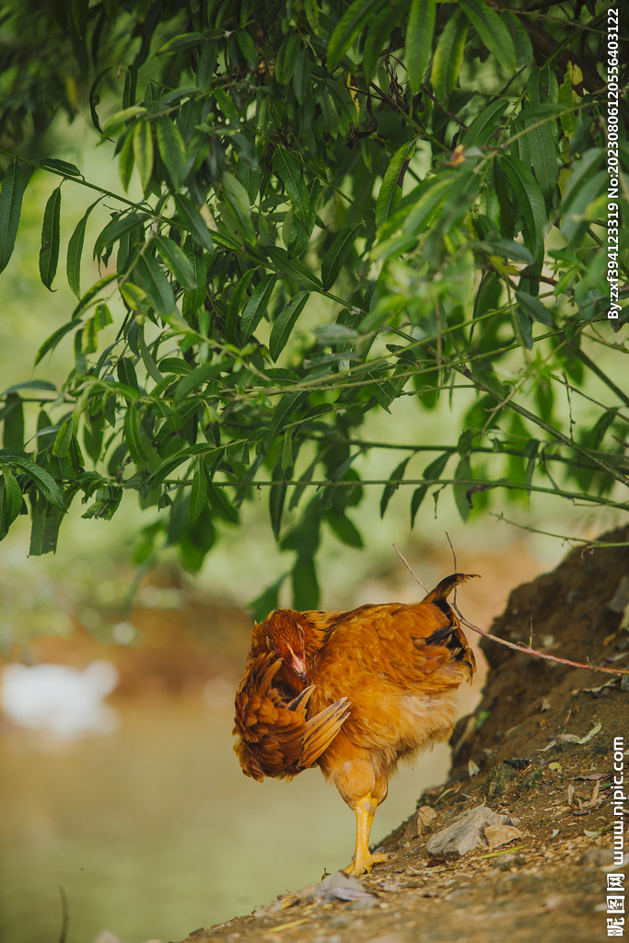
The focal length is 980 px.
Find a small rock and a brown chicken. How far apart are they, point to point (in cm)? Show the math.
Small rock: pixel (463, 833), depth ≈ 104.3 cm
Brown chicken: pixel (353, 695), depth ≈ 112.7 cm
Gap across the image ≈ 17.3 cm
Depth gap = 112.7 − 104.3 = 8.4 cm
Total distance = √(gap across the image² + depth gap²) = √(17.3² + 8.4²) = 19.2 cm
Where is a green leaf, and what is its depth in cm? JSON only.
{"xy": [50, 238], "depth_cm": 102.6}
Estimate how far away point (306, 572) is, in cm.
144.8
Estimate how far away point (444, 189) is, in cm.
80.2
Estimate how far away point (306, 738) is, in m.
1.11
